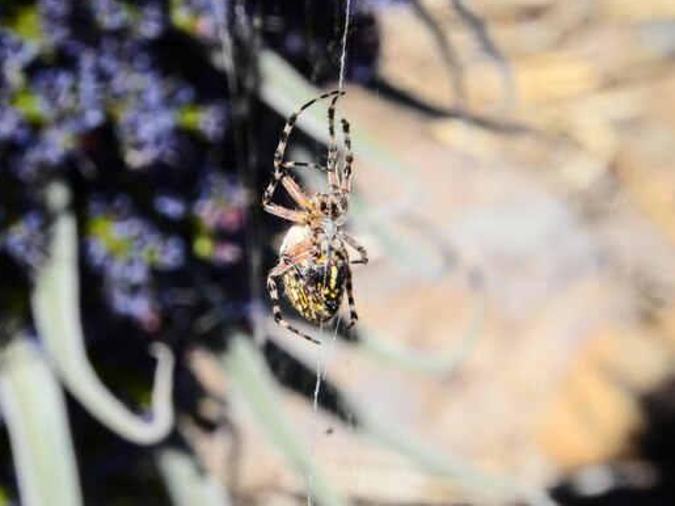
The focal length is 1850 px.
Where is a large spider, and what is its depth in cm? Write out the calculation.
Location: (315, 232)
Edge pixels: (315, 342), (320, 96)
Span in pixels = sqrt((320 - 315)**2 + (342 - 96)**2) = 246 px
Actual span ~ 4.9 cm
Distance = focal length * actual span / span in pixels = 1850 * 4.9 / 246 = 36.8 cm
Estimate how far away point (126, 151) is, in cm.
40.9
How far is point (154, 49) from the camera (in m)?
0.407
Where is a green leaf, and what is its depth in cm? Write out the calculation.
Location: (71, 340)
Edge pixels: (50, 195), (142, 442)
Span in pixels = sqrt((142 - 50)**2 + (442 - 195)**2) = 264 px
Actual span ~ 5.7 cm
Distance = focal length * actual span / span in pixels = 1850 * 5.7 / 264 = 39.9 cm
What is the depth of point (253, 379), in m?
0.438
